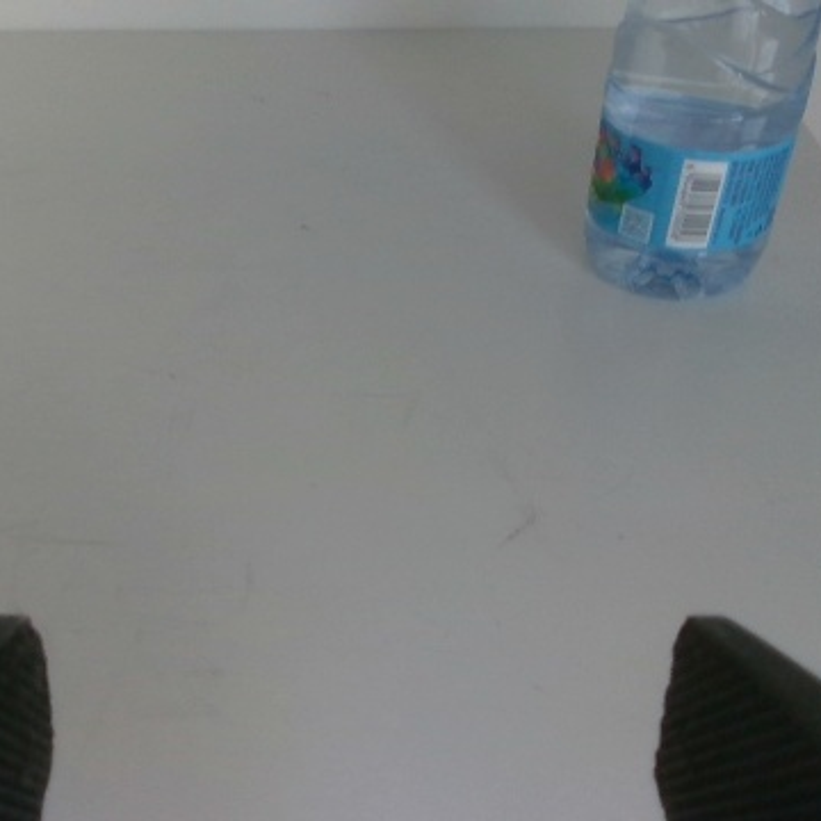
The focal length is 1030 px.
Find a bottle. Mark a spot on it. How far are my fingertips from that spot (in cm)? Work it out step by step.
Where the fingertips would meet: pixel (363, 683), depth ≈ 11.9 cm
Bottle: pixel (708, 83), depth ≈ 32.3 cm
Forward = object depth − fingertip depth = 32.3 − 11.9 = 20.4 cm
Right of the fingertips ≈ 11.8 cm
Down from the fingertips ≈ -13.3 cm
Distance = √(forward² + right² + down²) = √(20.4² + 11.8² + (-13.3)²) = 27.1 cm
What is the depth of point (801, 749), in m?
0.089
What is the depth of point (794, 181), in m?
0.447
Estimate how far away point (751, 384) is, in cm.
34.5
